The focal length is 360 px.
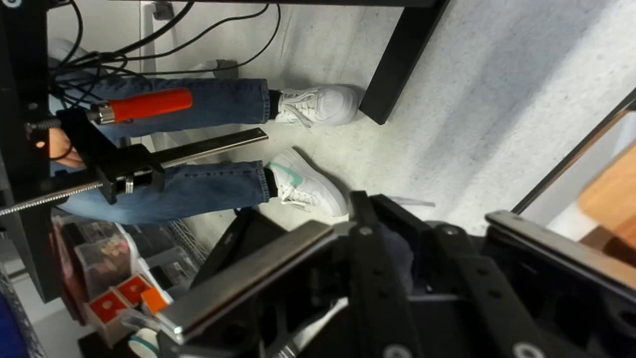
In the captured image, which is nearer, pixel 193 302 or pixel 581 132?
pixel 193 302

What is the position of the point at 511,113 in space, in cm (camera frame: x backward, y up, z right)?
(-66.2, 12.0, 35.1)

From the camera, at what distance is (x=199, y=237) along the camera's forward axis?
1.71 meters

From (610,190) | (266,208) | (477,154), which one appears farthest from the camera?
(266,208)

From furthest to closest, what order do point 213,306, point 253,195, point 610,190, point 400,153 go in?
1. point 253,195
2. point 400,153
3. point 610,190
4. point 213,306

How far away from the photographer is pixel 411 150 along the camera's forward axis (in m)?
0.83

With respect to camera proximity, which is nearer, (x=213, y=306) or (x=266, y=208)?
(x=213, y=306)

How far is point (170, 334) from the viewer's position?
3.28 inches

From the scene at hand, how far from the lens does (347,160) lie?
3.190 ft

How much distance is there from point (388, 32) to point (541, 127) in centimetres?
38.0

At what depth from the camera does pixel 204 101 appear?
2.927 ft

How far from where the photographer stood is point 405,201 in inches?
34.65

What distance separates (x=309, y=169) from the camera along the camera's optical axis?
3.426 ft

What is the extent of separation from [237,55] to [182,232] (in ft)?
2.62

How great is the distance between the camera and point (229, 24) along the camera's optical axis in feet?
3.89

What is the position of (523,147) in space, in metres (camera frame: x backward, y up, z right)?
(-0.664, 0.058, 0.374)

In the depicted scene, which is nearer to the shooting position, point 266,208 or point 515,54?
point 515,54

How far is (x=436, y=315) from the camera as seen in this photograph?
91 millimetres

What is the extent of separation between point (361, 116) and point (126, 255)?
1.16m

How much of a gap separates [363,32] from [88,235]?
4.348ft

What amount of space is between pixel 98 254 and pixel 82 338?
33.5 centimetres

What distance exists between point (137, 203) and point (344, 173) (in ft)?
1.71

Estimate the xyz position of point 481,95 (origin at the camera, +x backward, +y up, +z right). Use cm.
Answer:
(-69.0, 16.0, 30.9)
